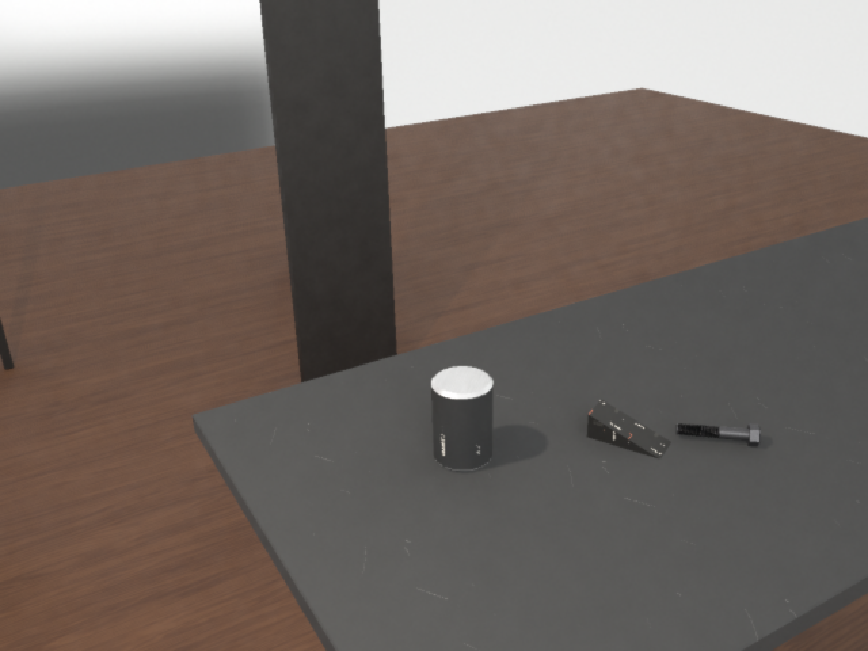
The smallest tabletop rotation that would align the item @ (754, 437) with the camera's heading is 78 degrees.
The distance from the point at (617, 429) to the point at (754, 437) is 16.7 cm.
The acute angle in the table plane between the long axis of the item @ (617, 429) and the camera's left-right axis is 32 degrees.
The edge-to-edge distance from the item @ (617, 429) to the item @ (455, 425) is 12.7 cm.
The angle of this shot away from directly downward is 64 degrees.
